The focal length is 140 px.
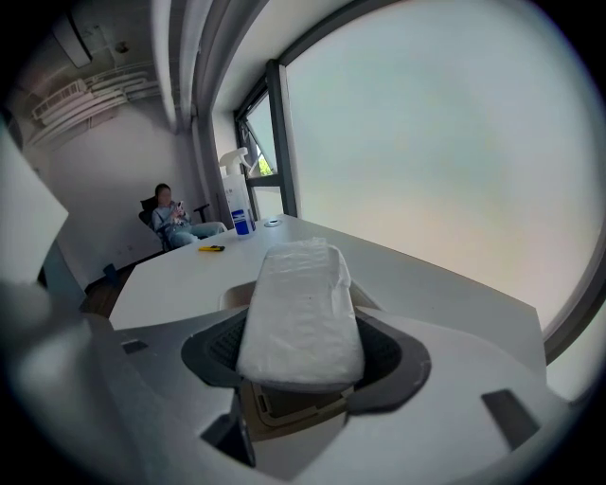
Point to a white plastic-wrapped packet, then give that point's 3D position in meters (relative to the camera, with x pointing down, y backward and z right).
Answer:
(304,302), at (0.035, -0.075, -0.001)

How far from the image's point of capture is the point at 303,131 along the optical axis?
0.75m

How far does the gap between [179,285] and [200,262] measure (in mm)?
80

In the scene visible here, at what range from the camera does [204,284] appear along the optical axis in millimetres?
232

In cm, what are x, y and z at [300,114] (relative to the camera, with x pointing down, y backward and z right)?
(-75.8, -71.3, -3.1)

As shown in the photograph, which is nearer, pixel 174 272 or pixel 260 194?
pixel 174 272

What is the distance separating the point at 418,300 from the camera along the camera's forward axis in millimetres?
171

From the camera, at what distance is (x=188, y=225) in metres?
1.29

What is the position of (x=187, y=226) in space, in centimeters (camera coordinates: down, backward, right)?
(-12.2, -126.7, -124.7)

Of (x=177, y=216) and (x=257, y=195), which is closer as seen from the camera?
(x=177, y=216)

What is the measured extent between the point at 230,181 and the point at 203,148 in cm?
211.5

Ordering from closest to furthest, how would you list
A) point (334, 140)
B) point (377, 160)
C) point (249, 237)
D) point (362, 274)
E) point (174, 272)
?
1. point (362, 274)
2. point (174, 272)
3. point (249, 237)
4. point (377, 160)
5. point (334, 140)

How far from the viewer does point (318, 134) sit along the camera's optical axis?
68.8 cm

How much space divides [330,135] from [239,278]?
0.76 meters

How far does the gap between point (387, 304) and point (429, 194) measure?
1.604ft

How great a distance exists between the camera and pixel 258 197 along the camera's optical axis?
166.0cm

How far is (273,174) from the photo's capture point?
1073mm

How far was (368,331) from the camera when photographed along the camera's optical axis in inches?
2.47

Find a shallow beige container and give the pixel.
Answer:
[235,294]
